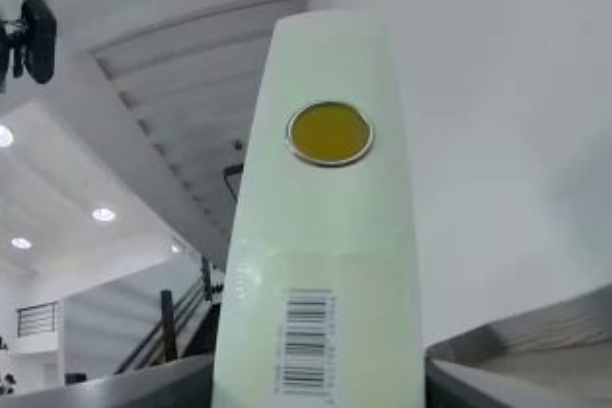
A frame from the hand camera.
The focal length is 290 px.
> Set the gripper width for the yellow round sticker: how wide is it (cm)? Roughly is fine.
About 3 cm
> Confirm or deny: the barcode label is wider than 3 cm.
No
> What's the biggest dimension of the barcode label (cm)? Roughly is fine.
About 3 cm
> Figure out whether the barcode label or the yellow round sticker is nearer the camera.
The barcode label
